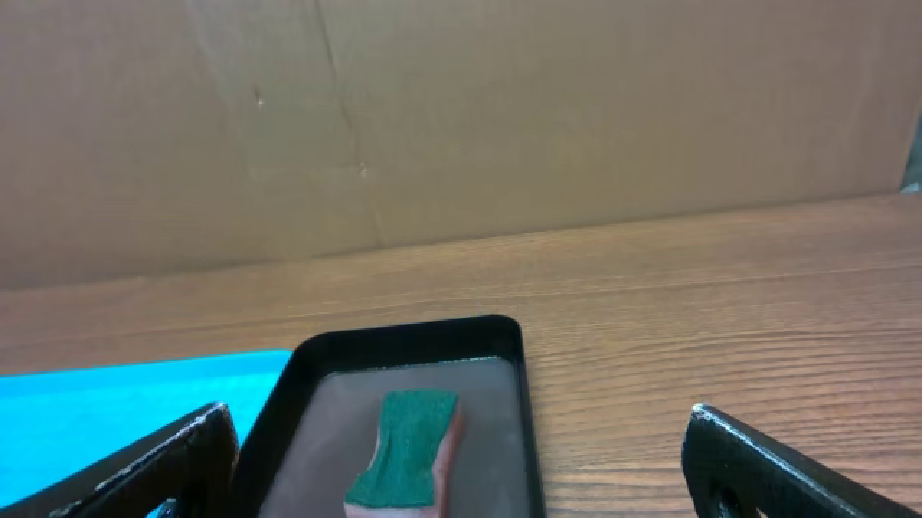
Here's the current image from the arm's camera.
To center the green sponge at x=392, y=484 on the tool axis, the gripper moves 4 cm to the left and 16 cm down.
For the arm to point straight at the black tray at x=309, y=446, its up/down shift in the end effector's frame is 20 cm down.
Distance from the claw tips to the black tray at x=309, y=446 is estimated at 29 cm.
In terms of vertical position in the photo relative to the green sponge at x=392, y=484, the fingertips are further up.
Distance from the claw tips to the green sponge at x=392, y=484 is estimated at 21 cm.
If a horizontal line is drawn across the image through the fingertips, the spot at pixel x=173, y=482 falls below it.
